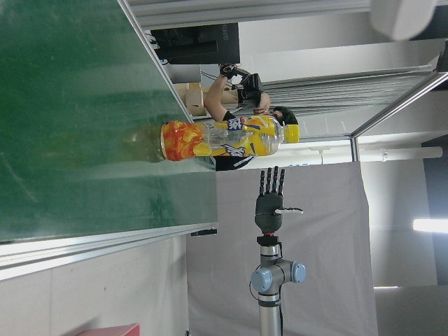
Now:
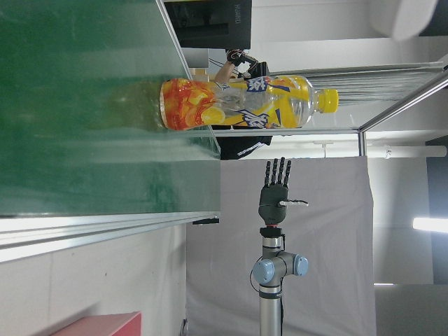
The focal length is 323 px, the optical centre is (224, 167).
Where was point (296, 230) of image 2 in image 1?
[293, 237]
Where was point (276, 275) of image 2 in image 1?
[274, 283]
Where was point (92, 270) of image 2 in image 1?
[91, 285]
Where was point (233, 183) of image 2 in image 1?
[230, 193]
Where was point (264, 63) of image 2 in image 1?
[256, 75]
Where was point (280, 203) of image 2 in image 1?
[275, 211]
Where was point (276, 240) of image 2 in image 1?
[273, 248]
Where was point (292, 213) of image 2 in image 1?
[288, 220]
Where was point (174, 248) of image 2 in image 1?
[174, 260]
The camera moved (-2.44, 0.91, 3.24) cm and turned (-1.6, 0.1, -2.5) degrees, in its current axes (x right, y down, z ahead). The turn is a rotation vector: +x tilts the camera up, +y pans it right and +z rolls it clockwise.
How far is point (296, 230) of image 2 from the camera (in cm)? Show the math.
In image 1: (293, 237)
Lens distortion: small
Corrected for the turn = (293, 237) rotated by (1.6, -0.1, 2.5) degrees = (289, 230)
Disparity in x = 289 − 296 = -7 px, too small to triangulate
Depth by eye ≈ 162.6 cm
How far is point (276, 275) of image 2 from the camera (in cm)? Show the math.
In image 1: (274, 283)
Lens distortion: small
Corrected for the turn = (274, 283) rotated by (1.6, -0.1, 2.5) degrees = (268, 275)
Disparity in x = 268 − 276 = -8 px, too small to triangulate
Depth by eye ≈ 111.4 cm
